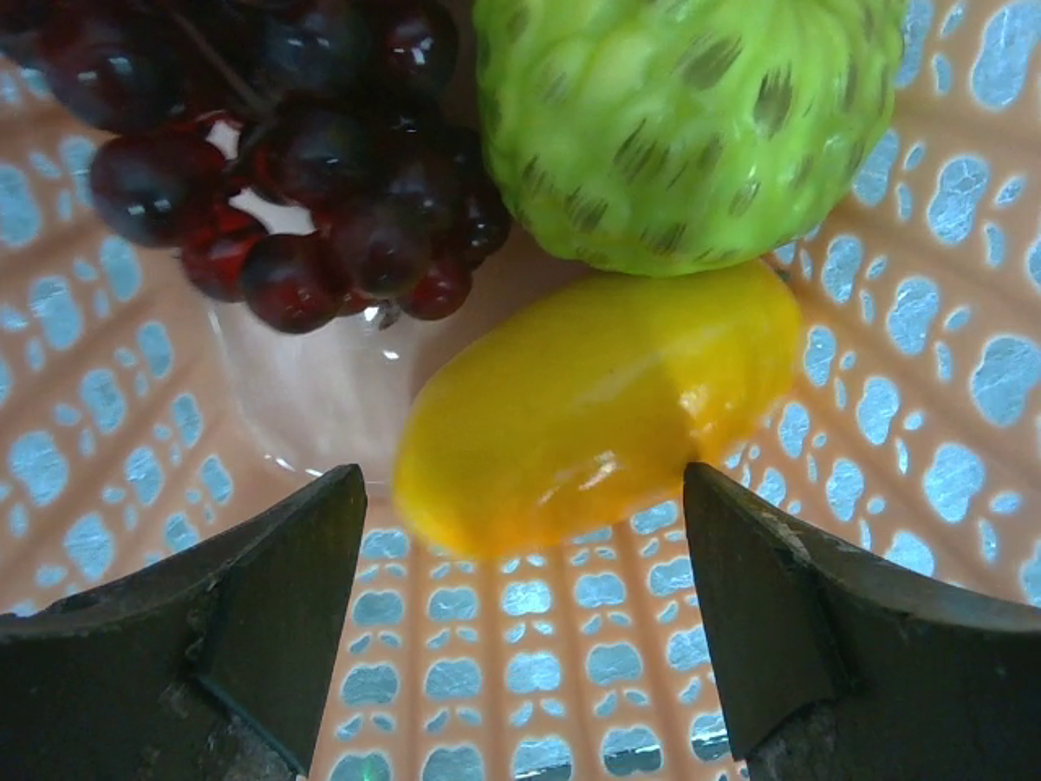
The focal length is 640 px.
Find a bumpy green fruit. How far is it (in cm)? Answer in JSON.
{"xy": [670, 137], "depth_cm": 9.2}
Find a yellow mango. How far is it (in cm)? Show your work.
Position in the image: (565, 423)
Edge pixels: (395, 503), (796, 303)
Size in the image = √((796 − 395)² + (503 − 303)²) = 448 px
True size ≈ 10.7 cm
Distance from the camera = focal length × true size / size in the image = 640 × 10.7 / 448 = 15.3 cm
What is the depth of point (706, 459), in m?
0.147
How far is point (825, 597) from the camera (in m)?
0.076
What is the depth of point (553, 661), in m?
0.172
